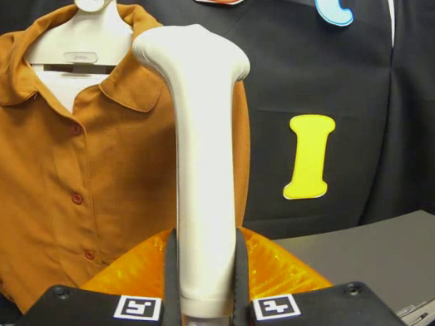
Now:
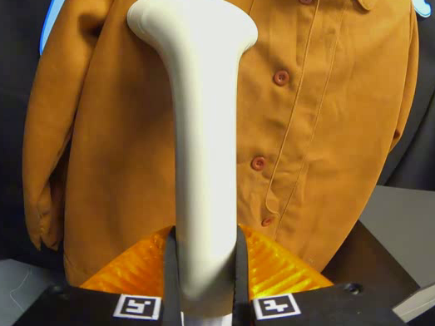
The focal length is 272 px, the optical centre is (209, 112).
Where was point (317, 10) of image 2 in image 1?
[87, 136]
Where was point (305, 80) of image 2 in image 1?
[97, 196]
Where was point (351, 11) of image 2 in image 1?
[124, 123]
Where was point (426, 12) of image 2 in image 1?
[346, 18]
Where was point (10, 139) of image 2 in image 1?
out of view
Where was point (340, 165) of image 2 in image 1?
hidden
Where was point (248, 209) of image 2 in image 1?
hidden
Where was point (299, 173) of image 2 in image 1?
hidden
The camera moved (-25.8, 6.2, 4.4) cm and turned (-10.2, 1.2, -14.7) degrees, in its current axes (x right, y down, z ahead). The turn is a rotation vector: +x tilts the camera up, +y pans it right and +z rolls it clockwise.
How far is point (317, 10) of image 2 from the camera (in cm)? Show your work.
Same point in image 1: (87, 136)
Lens distortion: too large to triangulate
Estimated depth ≈ 24.9 cm
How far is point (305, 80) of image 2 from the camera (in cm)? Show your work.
Same point in image 1: (97, 196)
Lens distortion: too large to triangulate
Estimated depth ≈ 26.2 cm
